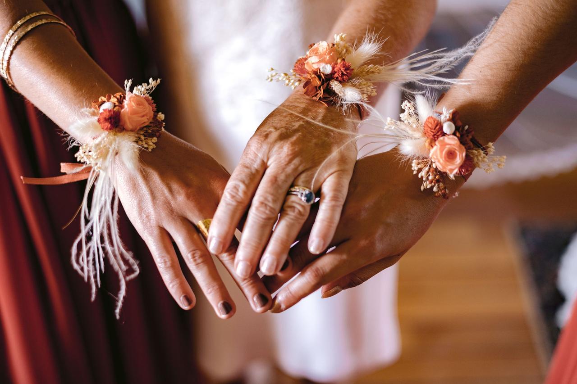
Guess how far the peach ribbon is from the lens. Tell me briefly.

The peach ribbon sits about 0.557 meters away.

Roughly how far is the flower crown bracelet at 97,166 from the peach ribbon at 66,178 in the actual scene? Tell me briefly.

~0.045 meters

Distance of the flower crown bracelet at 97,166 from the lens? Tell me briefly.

0.530 meters or so.

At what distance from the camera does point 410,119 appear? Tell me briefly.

Depth: 0.541 meters.

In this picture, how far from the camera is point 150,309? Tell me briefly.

The camera is 0.747 meters from point 150,309.

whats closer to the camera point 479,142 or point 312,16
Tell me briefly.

It's point 479,142.

